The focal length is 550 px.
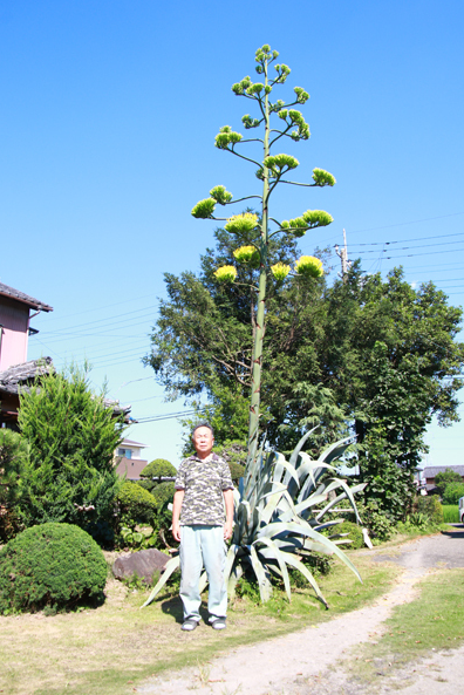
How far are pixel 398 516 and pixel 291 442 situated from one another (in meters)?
6.75

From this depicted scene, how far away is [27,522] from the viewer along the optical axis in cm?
639

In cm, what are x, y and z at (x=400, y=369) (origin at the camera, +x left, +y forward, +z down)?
(-452, 1481, 60)

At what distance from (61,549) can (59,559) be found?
104mm

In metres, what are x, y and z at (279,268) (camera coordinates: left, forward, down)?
(-0.54, 6.25, -0.89)

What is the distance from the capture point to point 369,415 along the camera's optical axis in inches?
557

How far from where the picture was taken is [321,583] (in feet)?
22.1

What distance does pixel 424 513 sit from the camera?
15.5m

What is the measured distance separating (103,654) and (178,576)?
7.17 feet

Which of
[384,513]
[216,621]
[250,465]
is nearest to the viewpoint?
[216,621]

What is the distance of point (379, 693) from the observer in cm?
315

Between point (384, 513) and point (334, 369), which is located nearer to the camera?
point (384, 513)

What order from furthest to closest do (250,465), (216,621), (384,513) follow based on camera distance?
1. (384,513)
2. (250,465)
3. (216,621)

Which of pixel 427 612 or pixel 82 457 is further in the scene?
pixel 82 457

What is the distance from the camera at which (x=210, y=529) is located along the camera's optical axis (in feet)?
15.5

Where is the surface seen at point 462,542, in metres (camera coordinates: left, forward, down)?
(-4.90, 11.74, 4.14)

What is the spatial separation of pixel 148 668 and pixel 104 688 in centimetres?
43

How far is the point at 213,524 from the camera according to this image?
4693 millimetres

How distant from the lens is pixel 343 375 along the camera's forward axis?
21.0 metres

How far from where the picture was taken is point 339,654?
154 inches

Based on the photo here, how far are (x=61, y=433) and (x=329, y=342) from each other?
15807 mm

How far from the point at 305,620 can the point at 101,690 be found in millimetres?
2323

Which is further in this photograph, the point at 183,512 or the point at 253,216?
the point at 253,216
